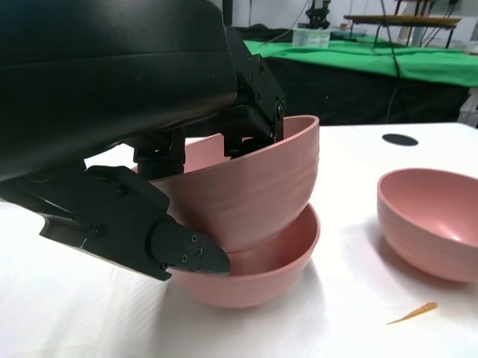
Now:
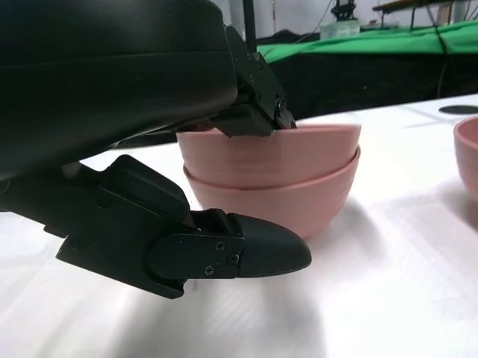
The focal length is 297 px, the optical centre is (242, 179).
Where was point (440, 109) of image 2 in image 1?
[383, 136]
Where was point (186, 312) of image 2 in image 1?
[160, 317]
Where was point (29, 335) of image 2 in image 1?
[26, 333]
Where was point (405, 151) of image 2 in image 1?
[347, 178]
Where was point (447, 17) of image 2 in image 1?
[407, 33]
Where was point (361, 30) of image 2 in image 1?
[331, 39]
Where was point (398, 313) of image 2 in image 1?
[316, 325]
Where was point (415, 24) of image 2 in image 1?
[378, 40]
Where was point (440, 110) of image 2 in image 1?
[383, 137]
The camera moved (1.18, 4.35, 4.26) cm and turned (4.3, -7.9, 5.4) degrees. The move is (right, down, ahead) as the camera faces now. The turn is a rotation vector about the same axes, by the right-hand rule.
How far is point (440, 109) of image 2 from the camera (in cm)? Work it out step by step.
Same point in image 1: (383, 136)
Lens distortion: small
Corrected for the turn = (383, 136) rotated by (-4.3, 7.9, -5.4) degrees = (431, 140)
Shift in y = 140 - 109 = 31 px
Pixels from centre = 140 - 179 = -39 px
Depth = (focal length * move down - pixels from centre * move ahead) / shift = (297 * 4.35 - (-39) * 4.26) / 31 = (1291.95 - (-166.14)) / 31 = 1458.09 / 31 = 47.0 cm
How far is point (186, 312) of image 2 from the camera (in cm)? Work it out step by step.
Same point in image 1: (160, 317)
Lens distortion: small
Corrected for the turn = (160, 317) rotated by (-4.3, 7.9, -5.4) degrees = (215, 347)
Shift in y = 347 - 312 = 35 px
Pixels from centre = 347 - 179 = 168 px
Depth = (focal length * move down - pixels from centre * move ahead) / shift = (297 * 4.35 - 168 * 4.26) / 35 = (1291.95 - 715.68) / 35 = 576.27 / 35 = 16.5 cm
